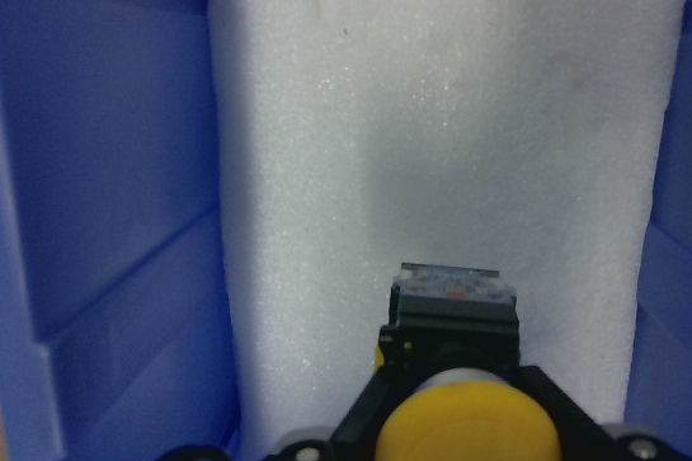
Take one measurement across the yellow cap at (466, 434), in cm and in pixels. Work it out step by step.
Real span ~ 3.6 cm
Edge pixels: (380, 434), (556, 434)
Apparent span = 556 - 380 = 176 px
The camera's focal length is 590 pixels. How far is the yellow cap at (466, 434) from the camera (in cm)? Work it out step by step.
Distance = focal length * real span / apparent span = 590 * 3.6 / 176 = 12.1 cm
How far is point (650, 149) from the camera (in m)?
0.22
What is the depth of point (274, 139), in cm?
22.2
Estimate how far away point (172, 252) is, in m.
0.19
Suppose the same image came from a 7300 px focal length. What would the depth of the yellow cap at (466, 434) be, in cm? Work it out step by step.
Distance = focal length * real span / apparent span = 7300 * 3.6 / 176 = 149.3 cm
